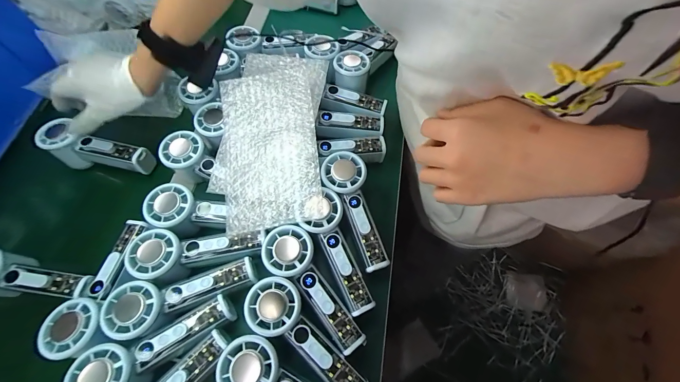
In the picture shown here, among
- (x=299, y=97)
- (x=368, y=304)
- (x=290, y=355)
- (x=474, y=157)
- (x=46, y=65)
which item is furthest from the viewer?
(x=46, y=65)

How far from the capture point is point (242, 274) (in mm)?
345

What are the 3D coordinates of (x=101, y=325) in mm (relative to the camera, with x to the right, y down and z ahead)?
(-245, 139, 300)

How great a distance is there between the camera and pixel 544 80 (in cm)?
13.8

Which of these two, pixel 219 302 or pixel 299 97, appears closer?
pixel 219 302

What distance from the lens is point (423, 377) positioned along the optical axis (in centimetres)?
92.6

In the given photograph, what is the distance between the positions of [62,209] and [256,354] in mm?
473

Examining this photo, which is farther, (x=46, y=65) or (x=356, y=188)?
(x=46, y=65)

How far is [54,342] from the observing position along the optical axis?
0.292 m

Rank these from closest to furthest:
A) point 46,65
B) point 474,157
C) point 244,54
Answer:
point 474,157
point 244,54
point 46,65

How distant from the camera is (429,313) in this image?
1.017 m

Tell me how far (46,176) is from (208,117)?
1.088 ft

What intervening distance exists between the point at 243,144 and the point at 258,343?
23.8 centimetres

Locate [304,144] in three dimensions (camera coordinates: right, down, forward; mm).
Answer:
(-45, -59, 372)

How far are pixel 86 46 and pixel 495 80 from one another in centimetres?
65.5

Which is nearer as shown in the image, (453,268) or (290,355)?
(290,355)

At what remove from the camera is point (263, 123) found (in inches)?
15.34

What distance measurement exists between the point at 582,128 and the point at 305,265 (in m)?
0.269

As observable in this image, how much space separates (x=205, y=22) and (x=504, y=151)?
36.7cm

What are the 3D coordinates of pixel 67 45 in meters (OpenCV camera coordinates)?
(-0.469, -0.250, 0.503)

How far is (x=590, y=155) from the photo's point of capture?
0.612 ft

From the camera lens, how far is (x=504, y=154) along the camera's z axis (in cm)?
20.7

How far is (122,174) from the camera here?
1.639ft
